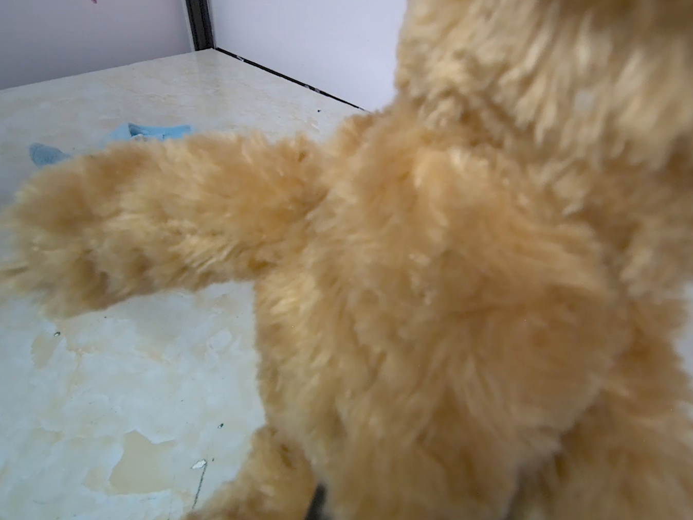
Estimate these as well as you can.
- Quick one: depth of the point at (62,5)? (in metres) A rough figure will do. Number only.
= 0.57
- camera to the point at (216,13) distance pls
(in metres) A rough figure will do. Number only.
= 0.71
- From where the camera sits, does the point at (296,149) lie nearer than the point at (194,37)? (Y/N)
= Y.
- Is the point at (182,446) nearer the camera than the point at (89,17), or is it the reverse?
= point at (182,446)
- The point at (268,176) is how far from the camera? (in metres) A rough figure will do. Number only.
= 0.08
